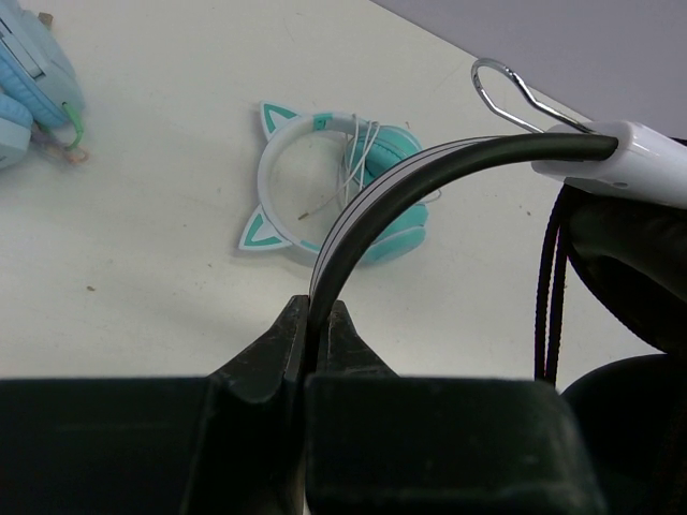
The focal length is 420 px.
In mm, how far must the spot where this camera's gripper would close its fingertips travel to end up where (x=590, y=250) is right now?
105

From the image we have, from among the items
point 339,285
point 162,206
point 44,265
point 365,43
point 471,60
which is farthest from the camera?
point 471,60

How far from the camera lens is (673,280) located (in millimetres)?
129

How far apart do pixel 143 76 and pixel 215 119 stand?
86 mm

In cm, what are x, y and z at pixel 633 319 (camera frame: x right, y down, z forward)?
(11.7, 2.3, 16.4)

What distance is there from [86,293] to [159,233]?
0.275 ft

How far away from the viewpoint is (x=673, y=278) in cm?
12.8

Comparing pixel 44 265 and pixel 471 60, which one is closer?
pixel 44 265

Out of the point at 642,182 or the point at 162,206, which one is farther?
the point at 162,206

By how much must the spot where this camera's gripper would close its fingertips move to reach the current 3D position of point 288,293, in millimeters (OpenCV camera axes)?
(-43, 16, 285)

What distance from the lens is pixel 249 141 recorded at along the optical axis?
1.528ft

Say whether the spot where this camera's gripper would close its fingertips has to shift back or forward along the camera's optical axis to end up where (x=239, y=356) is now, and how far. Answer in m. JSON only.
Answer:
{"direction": "back", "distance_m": 0.056}

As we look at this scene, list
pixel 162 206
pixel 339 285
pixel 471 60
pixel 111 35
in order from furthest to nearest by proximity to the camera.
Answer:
1. pixel 471 60
2. pixel 111 35
3. pixel 162 206
4. pixel 339 285

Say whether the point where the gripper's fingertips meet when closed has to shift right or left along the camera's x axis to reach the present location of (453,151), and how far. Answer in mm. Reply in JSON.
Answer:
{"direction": "right", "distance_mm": 37}

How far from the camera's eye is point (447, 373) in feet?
1.539

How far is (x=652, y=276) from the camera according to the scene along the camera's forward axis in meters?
0.136

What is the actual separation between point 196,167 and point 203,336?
0.174 meters

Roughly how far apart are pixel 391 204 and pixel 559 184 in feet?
1.941

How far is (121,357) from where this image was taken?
37.1 centimetres

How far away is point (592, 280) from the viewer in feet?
0.555

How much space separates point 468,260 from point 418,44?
315 mm

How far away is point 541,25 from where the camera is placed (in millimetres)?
555

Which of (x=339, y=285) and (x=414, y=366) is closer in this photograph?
(x=339, y=285)

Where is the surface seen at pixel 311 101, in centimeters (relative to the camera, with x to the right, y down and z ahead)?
(-2.8, -19.3, 50.6)

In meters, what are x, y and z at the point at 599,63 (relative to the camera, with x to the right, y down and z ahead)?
(0.371, -0.278, 0.585)

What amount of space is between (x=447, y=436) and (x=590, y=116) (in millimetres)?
793

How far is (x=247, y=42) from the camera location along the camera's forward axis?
499 mm
